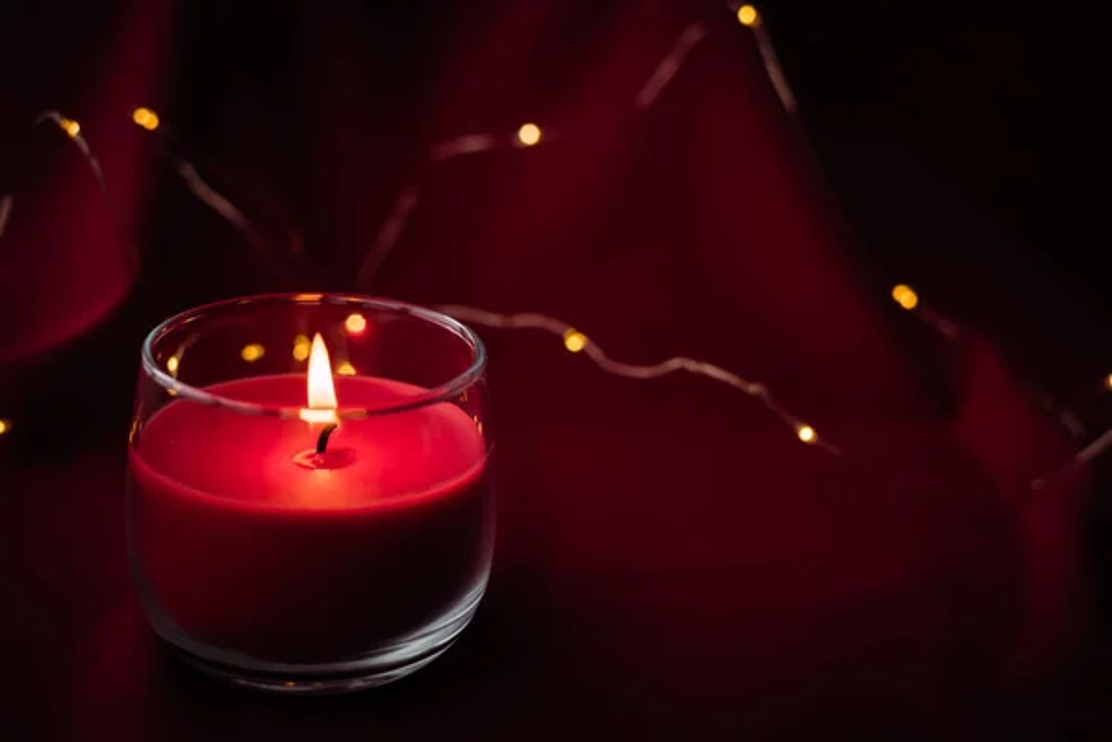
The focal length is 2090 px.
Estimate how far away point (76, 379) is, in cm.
61.5
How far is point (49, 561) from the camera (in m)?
0.530
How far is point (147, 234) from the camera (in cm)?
61.2
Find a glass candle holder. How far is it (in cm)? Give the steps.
Pixel: (310, 488)
Opposite edges: (303, 692), (317, 295)
Span in the image = √((317 - 303)² + (692 - 295)²) = 397 px
Physical span ≈ 8.9 cm
Distance = focal length · physical span / span in the image = 2090 · 8.9 / 397 = 46.9 cm
